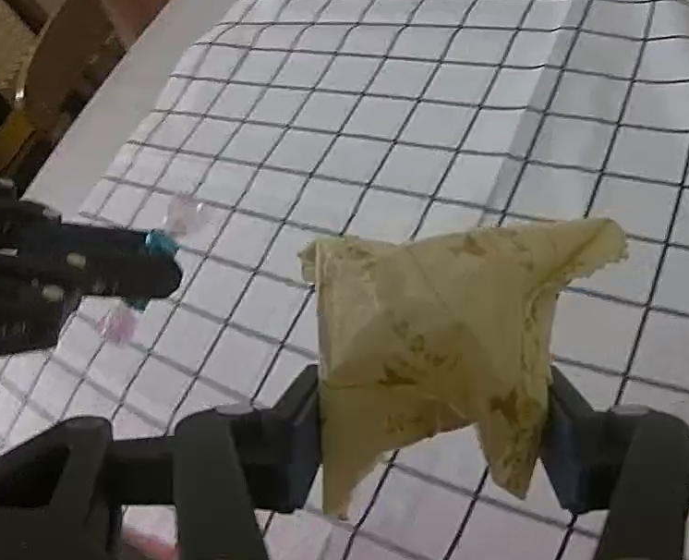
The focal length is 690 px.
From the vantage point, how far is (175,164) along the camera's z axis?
1.751ft

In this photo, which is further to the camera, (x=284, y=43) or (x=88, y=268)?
(x=284, y=43)

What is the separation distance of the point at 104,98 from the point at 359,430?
24.15 inches

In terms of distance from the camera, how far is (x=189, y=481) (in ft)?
0.265

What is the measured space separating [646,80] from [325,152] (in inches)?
8.65

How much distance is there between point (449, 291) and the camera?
121 millimetres

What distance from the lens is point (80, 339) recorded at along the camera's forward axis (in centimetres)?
47.7

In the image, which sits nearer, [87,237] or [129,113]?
[87,237]

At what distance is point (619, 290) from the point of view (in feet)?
1.069

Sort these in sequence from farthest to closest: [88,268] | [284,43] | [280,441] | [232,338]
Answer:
1. [284,43]
2. [232,338]
3. [88,268]
4. [280,441]

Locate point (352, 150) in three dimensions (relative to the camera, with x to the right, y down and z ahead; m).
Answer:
(0.005, -0.087, 0.459)

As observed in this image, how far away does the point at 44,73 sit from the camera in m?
0.753

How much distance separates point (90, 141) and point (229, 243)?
0.245 meters

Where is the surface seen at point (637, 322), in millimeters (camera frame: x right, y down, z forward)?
(142, 23, 313)

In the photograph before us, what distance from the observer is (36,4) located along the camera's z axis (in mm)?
1901

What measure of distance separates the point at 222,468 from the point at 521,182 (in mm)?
334

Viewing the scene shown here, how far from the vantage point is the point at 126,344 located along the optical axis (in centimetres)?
45.6
